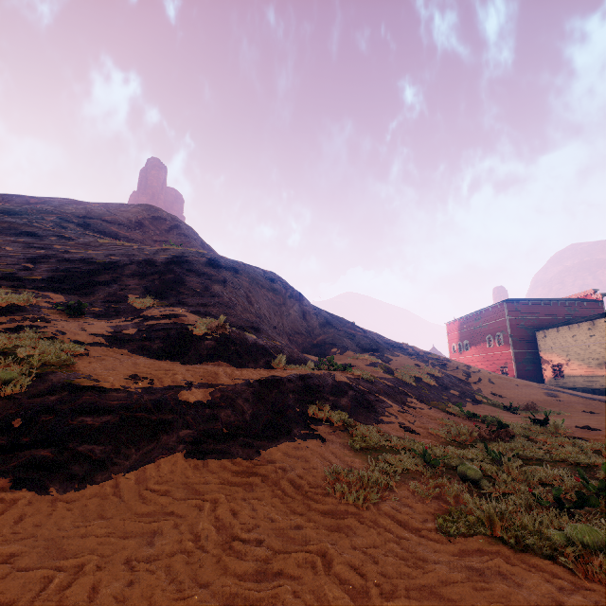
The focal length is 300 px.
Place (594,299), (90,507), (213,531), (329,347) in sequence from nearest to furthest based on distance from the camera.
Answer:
(213,531), (90,507), (329,347), (594,299)

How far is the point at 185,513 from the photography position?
10.5 ft

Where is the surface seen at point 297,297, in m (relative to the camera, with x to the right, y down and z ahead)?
(-0.41, -0.41, 24.09)

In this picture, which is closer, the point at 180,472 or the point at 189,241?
the point at 180,472

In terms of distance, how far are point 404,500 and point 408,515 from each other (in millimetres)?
400

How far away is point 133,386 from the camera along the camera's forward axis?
5168 millimetres

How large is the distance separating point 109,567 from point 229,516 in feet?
3.71

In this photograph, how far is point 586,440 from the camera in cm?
819

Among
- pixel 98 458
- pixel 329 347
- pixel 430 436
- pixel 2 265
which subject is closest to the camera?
pixel 98 458

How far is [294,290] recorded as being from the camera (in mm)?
24375

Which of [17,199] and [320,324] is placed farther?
[17,199]

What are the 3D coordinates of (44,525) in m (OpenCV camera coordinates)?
(-2.40, 2.07, 2.82)

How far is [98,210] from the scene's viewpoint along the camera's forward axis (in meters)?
27.7

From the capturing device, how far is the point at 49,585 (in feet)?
7.09

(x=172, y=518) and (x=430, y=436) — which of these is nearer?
(x=172, y=518)

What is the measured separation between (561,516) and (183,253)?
1869 centimetres

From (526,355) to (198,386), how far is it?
41.5m

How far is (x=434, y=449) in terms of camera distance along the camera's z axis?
6.12 metres

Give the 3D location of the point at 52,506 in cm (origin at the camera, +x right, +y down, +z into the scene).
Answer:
(-257, 208, 311)

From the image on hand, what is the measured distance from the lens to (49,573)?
2248 millimetres

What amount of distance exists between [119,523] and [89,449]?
1.41 meters

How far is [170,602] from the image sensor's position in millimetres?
2084

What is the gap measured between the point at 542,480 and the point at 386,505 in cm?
295
